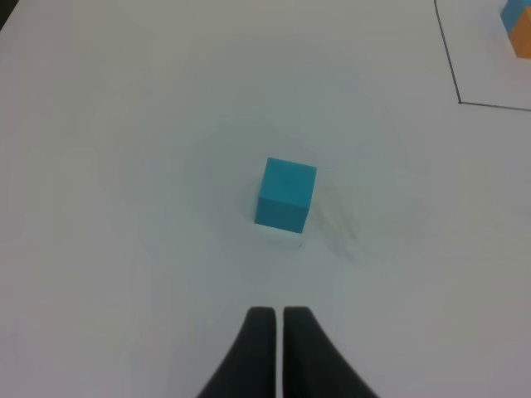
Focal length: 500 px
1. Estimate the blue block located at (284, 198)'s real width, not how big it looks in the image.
Probably around 3.9 centimeters.
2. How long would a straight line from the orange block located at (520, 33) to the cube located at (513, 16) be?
Approximately 3.3 centimeters.
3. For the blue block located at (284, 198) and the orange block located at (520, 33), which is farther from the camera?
I think the orange block.
